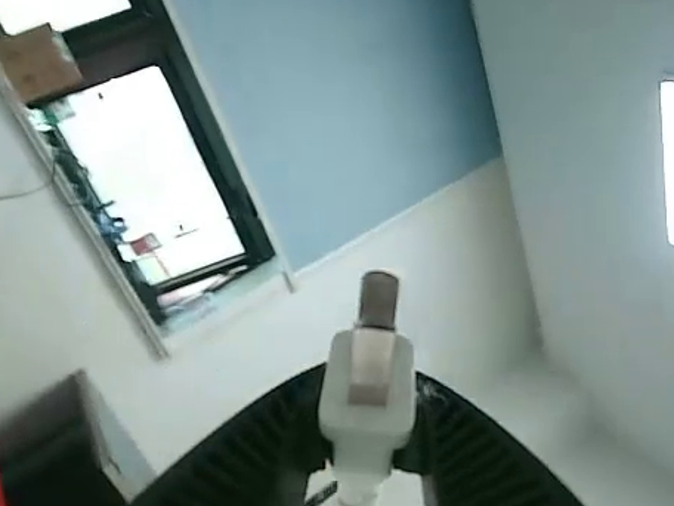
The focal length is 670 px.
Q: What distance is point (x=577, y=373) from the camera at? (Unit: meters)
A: The depth is 2.358 m.
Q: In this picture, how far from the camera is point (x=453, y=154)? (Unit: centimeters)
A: I'd say 212.2 cm.
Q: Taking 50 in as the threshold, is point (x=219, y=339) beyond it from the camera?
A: yes
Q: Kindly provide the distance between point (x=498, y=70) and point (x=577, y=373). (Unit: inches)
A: 43.8 in
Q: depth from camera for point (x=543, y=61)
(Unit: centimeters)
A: Around 177.7 cm.
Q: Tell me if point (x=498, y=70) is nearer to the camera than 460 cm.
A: yes
